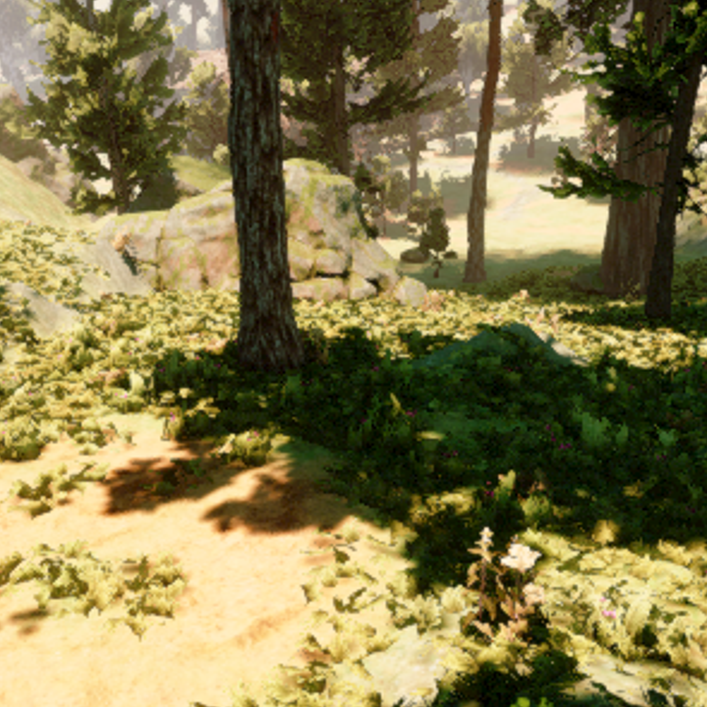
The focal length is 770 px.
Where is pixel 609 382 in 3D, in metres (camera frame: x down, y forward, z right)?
(0.44, 11.56, 3.35)

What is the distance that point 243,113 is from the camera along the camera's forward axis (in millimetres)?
10443

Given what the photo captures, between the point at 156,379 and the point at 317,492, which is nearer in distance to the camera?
the point at 317,492

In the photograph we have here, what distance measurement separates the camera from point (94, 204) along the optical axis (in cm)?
3144

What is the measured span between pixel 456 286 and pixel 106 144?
740 inches

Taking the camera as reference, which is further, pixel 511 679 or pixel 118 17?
pixel 118 17

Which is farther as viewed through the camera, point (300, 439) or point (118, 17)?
point (118, 17)

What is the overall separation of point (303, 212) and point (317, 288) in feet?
7.77

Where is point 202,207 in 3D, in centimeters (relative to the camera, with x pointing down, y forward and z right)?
(-432, 2265, -462)

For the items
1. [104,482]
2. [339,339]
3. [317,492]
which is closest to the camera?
[317,492]

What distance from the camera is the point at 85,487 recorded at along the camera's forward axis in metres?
8.01

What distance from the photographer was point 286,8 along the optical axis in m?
35.0

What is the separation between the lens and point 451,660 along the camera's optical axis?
4793 mm

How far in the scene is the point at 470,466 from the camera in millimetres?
8322

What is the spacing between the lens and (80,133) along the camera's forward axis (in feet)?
96.6

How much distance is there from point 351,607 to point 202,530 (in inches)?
74.1

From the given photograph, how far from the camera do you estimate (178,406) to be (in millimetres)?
10115

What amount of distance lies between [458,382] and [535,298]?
71.0ft

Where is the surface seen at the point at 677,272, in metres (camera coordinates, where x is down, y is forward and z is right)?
(-3.17, 35.26, 12.61)

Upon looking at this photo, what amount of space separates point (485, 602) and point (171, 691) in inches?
87.5

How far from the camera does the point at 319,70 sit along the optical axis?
37.5 metres

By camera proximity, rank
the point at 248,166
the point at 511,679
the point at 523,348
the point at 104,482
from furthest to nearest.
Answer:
the point at 523,348 → the point at 248,166 → the point at 104,482 → the point at 511,679

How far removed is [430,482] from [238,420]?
109 inches
